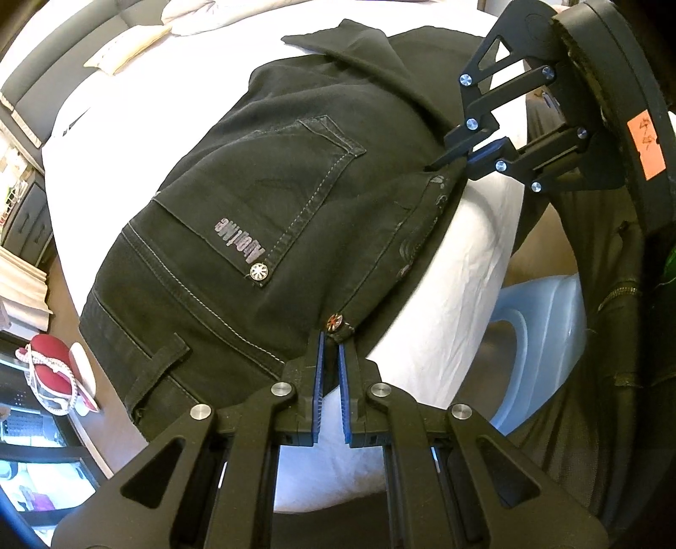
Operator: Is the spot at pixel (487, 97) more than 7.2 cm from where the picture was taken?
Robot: Yes.
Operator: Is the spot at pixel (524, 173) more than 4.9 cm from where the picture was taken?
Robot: Yes.
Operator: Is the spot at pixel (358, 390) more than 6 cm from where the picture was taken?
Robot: Yes.
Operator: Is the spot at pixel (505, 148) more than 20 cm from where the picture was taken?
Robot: No.
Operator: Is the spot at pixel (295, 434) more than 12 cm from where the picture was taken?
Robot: No.
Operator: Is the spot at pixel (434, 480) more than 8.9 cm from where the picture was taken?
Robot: No.
